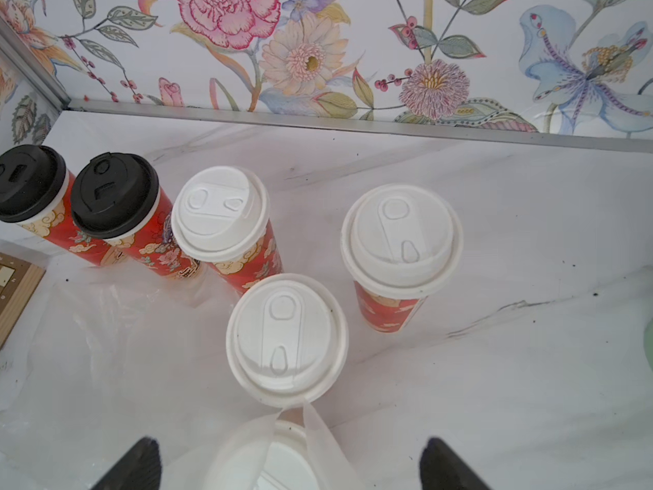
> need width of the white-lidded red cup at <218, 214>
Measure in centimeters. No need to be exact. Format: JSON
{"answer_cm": 8}
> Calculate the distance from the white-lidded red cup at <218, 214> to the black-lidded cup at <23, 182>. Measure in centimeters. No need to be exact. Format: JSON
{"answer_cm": 22}
